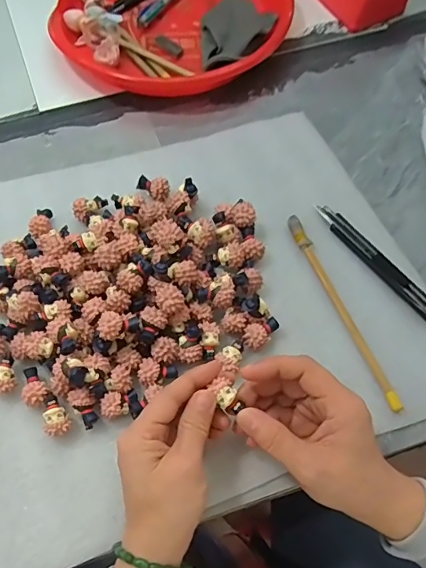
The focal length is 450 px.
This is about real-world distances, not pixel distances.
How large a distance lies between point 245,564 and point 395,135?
609 millimetres

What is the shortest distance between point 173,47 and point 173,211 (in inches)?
9.21

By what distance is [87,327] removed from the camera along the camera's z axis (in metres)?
0.34

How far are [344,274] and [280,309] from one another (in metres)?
0.07

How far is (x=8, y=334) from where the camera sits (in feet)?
1.11

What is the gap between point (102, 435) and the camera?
12.55 inches

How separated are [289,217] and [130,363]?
203mm

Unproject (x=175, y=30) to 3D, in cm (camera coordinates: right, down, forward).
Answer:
(-4.6, -28.1, 55.2)

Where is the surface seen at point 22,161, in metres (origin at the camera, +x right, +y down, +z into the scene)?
(-0.189, -0.120, 0.449)

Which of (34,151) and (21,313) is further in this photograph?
(34,151)

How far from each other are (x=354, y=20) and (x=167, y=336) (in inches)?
17.76

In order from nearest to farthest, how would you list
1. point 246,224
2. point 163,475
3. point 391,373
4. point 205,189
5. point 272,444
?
point 163,475 < point 272,444 < point 391,373 < point 246,224 < point 205,189

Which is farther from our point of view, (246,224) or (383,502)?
(246,224)

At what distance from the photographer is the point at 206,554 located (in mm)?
610

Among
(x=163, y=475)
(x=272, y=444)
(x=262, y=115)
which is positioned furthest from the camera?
(x=262, y=115)

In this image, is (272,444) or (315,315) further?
(315,315)

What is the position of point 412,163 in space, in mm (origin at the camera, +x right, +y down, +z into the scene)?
(190, -112, 487)

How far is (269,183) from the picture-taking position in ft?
1.50

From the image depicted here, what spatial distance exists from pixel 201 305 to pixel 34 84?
0.33m

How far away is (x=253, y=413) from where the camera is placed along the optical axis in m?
0.29

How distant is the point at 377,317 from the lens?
394 millimetres

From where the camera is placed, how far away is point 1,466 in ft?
0.97

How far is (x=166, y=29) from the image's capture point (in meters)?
0.55
